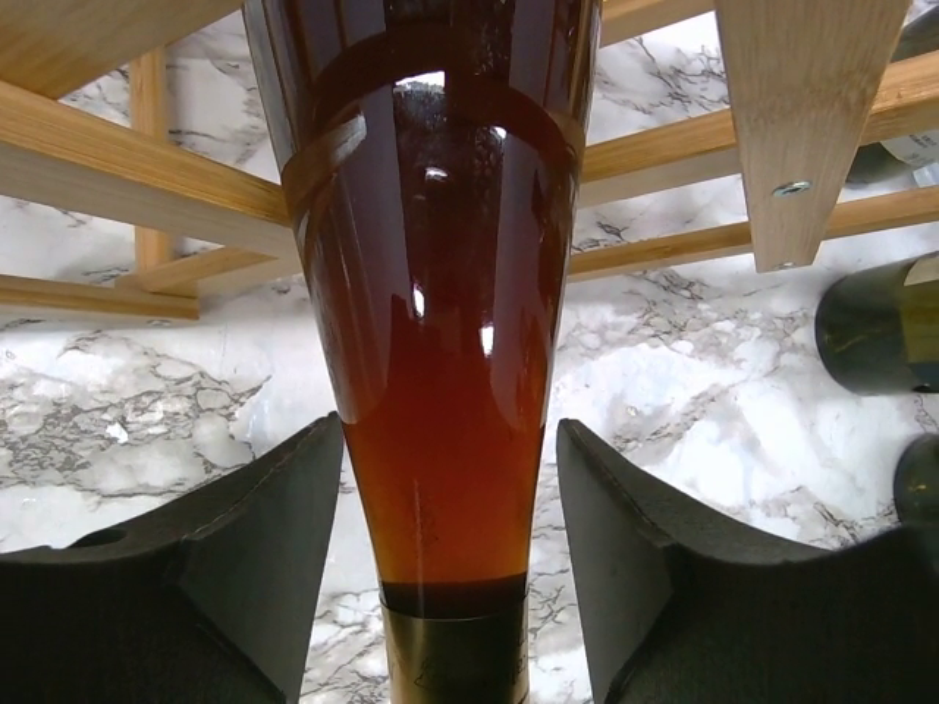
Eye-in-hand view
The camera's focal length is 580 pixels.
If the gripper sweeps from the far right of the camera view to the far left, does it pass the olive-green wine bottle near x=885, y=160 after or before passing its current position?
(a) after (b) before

b

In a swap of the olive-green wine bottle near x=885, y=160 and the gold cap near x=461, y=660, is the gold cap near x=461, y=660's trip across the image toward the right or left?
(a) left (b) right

b

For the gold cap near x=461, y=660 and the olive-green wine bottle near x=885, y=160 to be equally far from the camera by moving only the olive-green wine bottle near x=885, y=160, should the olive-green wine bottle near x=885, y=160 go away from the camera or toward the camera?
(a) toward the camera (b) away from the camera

a

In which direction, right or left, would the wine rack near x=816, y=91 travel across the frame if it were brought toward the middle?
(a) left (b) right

a

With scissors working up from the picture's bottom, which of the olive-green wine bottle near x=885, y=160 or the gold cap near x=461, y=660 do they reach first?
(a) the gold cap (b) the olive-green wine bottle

a

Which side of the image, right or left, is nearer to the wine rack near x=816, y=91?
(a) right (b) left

a

